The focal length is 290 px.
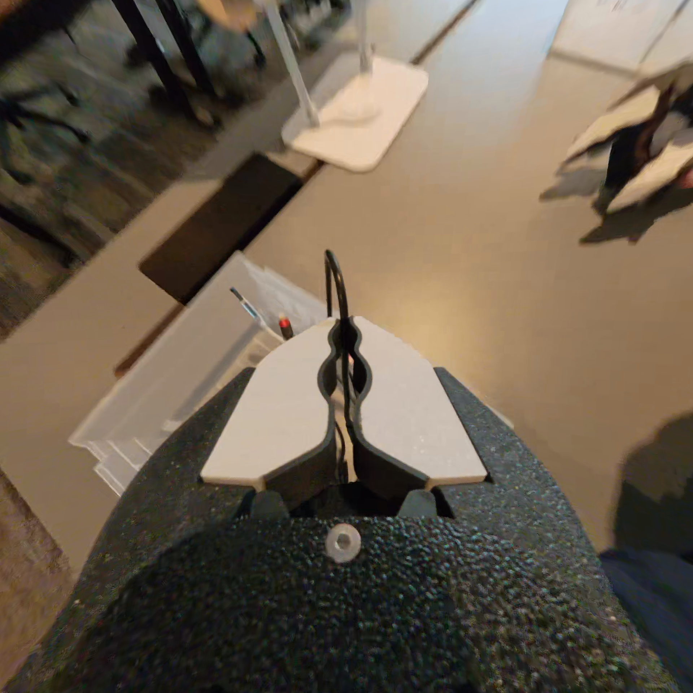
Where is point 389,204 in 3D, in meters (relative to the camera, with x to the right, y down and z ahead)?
(0.060, -0.199, 0.407)

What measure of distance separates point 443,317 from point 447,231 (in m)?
0.125

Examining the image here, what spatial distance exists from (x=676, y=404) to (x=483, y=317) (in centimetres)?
20.6

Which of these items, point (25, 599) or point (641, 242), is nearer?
point (641, 242)

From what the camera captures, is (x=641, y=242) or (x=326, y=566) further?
(x=641, y=242)

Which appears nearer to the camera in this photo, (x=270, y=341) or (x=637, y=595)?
(x=637, y=595)

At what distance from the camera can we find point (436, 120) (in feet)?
1.467

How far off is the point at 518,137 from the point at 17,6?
154.8 cm

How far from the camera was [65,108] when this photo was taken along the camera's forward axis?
1.770 meters

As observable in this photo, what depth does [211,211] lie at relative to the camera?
0.430 m

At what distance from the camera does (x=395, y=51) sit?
1.654 ft

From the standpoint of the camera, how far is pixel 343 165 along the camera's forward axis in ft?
1.416

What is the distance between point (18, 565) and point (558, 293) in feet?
5.757

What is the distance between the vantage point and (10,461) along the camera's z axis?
33.8cm

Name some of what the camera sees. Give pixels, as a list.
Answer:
- thin black usb cable [337, 284]

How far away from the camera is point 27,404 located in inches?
14.14

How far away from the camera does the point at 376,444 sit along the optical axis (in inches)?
2.75

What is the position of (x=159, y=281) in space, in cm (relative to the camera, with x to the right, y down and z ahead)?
(-25.7, -9.0, 40.0)
